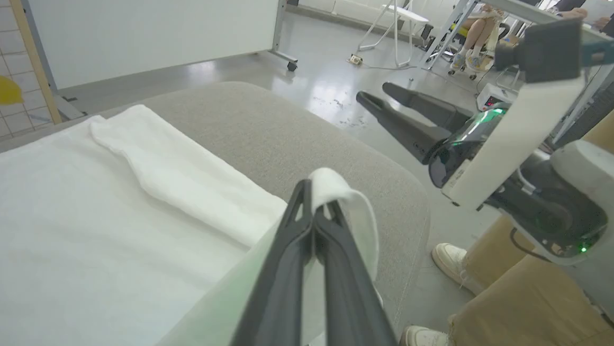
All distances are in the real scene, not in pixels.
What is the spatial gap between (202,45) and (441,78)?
2.058 meters

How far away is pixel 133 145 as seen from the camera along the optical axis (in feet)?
1.042

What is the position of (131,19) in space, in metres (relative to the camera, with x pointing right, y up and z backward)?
(-0.617, 0.537, -0.867)

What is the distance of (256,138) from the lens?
39.9cm

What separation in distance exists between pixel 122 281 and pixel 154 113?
260 millimetres

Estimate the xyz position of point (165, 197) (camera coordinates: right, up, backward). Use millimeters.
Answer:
(-150, -26, -272)

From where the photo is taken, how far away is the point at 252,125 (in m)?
0.428

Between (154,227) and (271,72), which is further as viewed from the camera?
(271,72)

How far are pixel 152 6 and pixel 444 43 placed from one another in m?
2.237

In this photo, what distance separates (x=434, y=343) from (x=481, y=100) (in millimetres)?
2025

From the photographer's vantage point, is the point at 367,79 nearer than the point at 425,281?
No

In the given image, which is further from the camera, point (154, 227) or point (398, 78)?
point (398, 78)

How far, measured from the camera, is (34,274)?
18.8cm

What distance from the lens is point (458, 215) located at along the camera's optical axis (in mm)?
1042

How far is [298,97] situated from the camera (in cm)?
136.6

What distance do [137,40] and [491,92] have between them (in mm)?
2224

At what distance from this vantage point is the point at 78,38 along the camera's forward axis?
767 mm

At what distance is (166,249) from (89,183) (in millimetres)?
120

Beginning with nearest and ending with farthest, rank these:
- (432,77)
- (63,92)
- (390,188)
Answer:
(390,188)
(63,92)
(432,77)

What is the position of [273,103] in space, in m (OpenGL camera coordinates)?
(-0.068, 0.141, -0.522)

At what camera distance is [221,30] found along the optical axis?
1.207 metres

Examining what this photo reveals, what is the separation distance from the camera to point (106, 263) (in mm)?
209

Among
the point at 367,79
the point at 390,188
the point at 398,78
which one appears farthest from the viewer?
the point at 398,78
